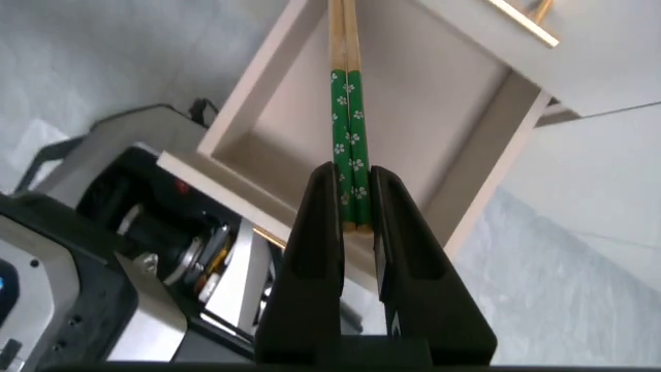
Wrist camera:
What's the distance from my viewpoint to the spot at (x=543, y=261)? Tell me briefly.

Measured from the camera, the spot at (x=543, y=261) is 957 mm away.

What's the distance from my viewpoint to the open drawer seen at (x=414, y=93)? Tell me briefly.

Measured from the camera, the open drawer seen at (x=414, y=93) is 566 mm away.

What's the distance from my viewpoint to the spot at (x=183, y=347)? Tell me briefly.

Measured from the camera, the spot at (x=183, y=347) is 290 mm away.

What's the distance from my viewpoint to the spot at (x=610, y=352)? Tell me briefly.

Measured from the camera, the spot at (x=610, y=352) is 984 mm away.

What's the distance from my viewpoint to the spot at (x=535, y=110)? Tell me briefly.

Measured from the camera, the spot at (x=535, y=110) is 436 mm away.

